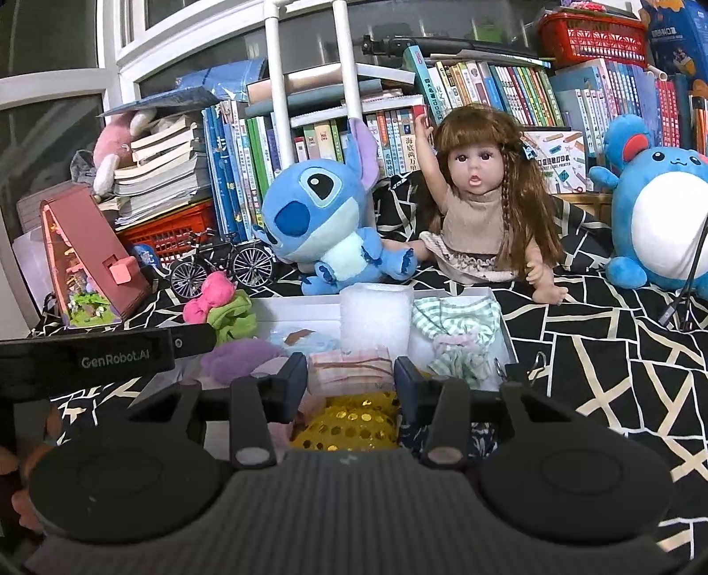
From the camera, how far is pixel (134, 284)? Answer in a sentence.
The estimated depth of pixel (134, 284) from the camera is 508 mm.
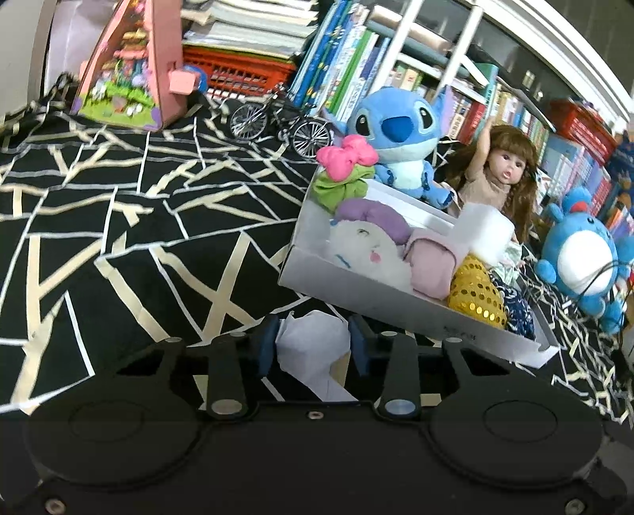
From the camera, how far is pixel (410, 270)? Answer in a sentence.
The estimated depth of pixel (410, 270) from the camera is 233 mm.
